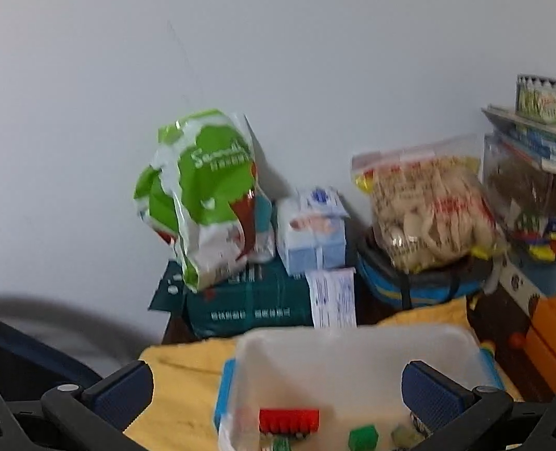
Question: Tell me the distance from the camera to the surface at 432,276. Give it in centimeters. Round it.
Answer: The camera is 61 cm from the surface at 432,276.

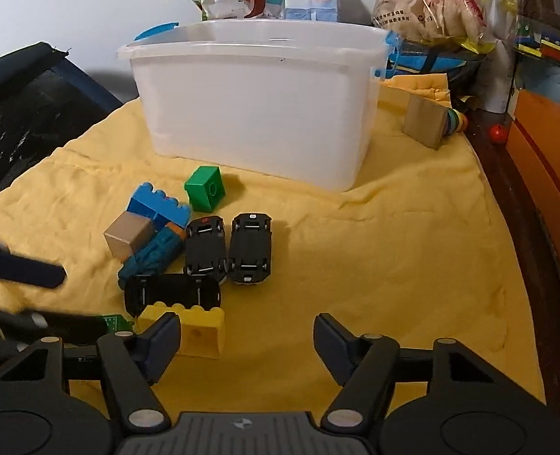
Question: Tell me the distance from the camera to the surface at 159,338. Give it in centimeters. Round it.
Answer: The camera is 10 cm from the surface at 159,338.

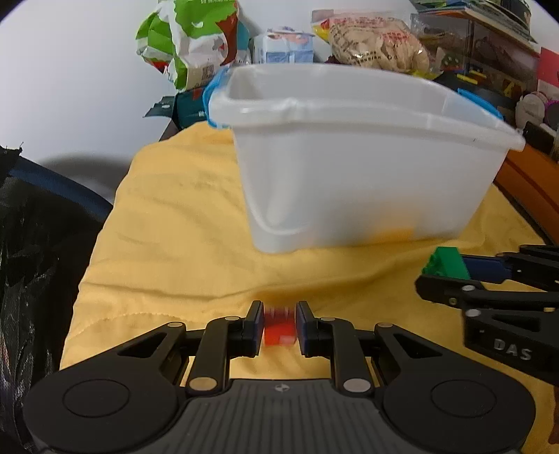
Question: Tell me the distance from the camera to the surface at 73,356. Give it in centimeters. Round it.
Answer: The camera is 15 cm from the surface at 73,356.

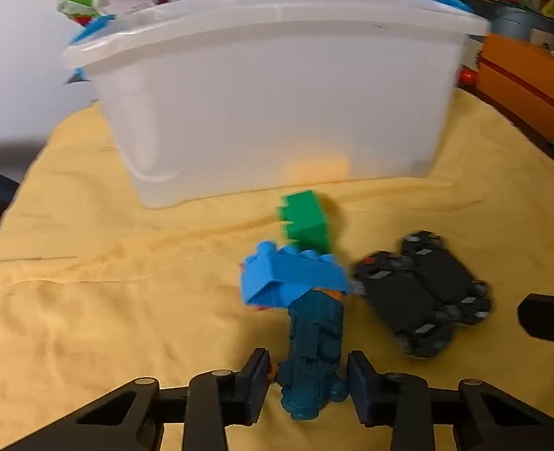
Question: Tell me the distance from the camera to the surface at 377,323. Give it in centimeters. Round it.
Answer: The camera is 17 cm from the surface at 377,323.

